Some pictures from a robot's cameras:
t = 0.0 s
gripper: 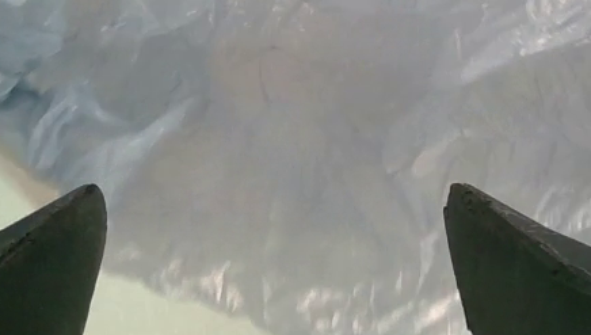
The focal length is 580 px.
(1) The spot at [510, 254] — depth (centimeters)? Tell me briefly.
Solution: That's 11.1 cm.
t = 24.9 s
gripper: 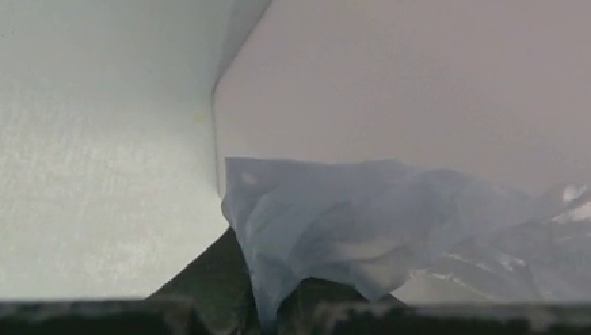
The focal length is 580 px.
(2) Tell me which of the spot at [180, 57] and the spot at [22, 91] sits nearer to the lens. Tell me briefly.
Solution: The spot at [22, 91], by the look of it.
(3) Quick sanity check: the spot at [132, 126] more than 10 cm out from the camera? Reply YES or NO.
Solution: YES.
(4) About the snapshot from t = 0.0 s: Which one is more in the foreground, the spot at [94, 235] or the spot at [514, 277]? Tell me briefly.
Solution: The spot at [514, 277], it seems.
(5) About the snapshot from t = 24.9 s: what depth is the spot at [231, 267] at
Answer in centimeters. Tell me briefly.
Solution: It's roughly 9.3 cm from the lens.
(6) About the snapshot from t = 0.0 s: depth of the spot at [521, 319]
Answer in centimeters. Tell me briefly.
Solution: About 10.7 cm from the camera.
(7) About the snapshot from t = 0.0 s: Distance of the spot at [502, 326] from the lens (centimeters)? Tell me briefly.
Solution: 11.6 cm, roughly.
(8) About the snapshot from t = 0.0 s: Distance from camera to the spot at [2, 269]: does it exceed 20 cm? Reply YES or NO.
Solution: NO.
